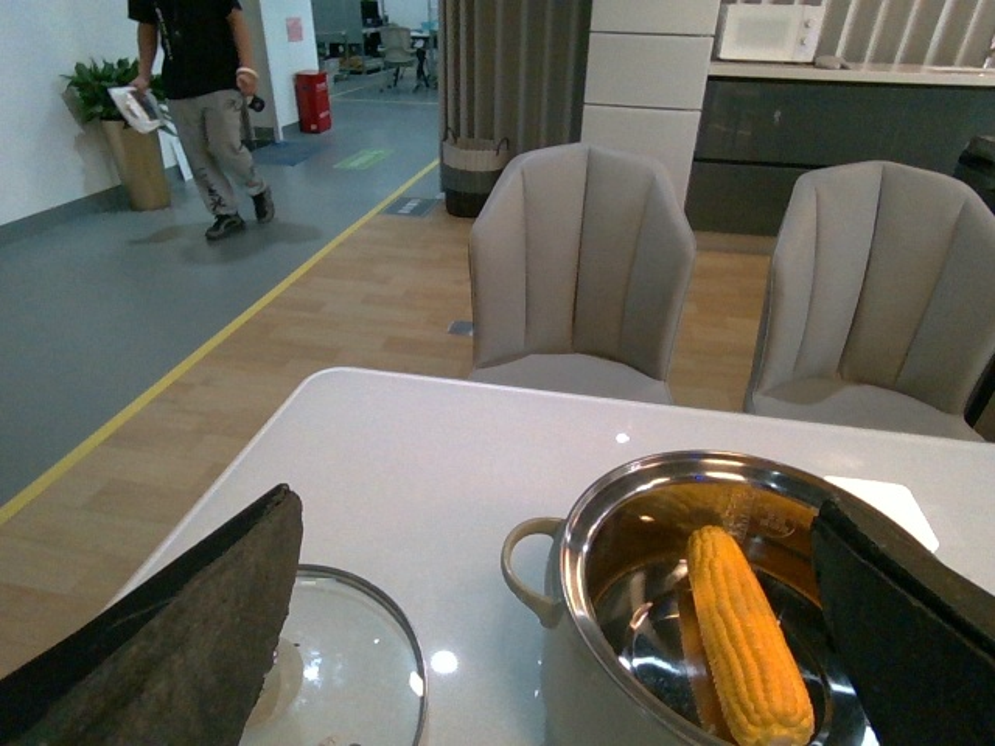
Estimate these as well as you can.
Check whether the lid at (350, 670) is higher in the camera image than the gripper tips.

no

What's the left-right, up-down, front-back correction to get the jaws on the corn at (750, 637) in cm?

right 14.8, down 25.6 and forward 17.3

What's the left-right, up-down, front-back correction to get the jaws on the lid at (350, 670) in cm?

left 11.8, down 35.1 and forward 21.8

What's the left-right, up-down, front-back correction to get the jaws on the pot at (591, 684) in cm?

right 4.3, down 23.7 and forward 12.9

